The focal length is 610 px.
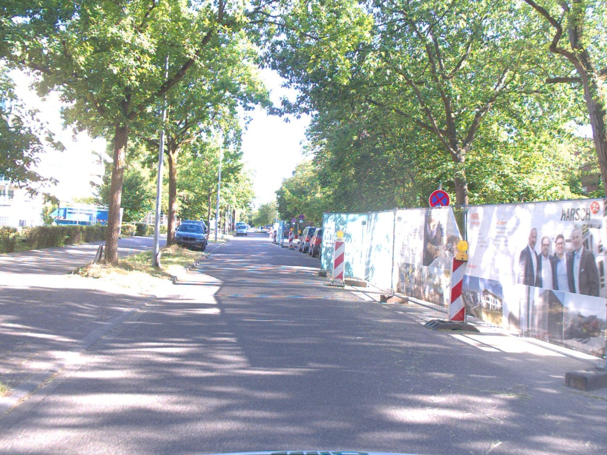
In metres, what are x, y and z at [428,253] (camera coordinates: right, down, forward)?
(2.39, 0.47, 11.86)

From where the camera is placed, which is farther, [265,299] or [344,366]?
[265,299]

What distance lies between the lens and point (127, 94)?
52.3ft

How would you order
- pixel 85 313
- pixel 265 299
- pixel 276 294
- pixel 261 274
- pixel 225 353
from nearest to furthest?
1. pixel 225 353
2. pixel 85 313
3. pixel 265 299
4. pixel 276 294
5. pixel 261 274

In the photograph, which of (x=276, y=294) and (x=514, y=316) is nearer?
(x=514, y=316)

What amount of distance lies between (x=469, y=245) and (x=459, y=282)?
0.61 m

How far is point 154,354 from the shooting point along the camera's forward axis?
734 cm

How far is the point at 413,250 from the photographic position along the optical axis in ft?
41.5

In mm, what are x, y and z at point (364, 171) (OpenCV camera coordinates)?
(3404, -2978, 34341)

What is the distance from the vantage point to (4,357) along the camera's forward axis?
6.54 meters

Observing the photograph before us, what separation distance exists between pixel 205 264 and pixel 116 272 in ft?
29.2

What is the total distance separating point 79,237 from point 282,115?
1427 centimetres

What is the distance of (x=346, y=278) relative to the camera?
19.5 meters

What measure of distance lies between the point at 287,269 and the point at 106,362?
14965mm

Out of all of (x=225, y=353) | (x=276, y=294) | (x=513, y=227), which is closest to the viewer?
(x=225, y=353)

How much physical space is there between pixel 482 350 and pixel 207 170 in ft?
162

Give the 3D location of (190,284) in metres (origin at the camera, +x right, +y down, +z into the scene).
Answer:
(-2.92, 1.41, 15.74)

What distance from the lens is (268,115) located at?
2622 cm

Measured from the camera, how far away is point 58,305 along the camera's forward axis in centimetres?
1001

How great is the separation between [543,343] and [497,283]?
1103mm

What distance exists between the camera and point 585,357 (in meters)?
7.33

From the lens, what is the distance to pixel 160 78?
15382 mm

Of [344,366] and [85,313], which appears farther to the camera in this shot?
[85,313]
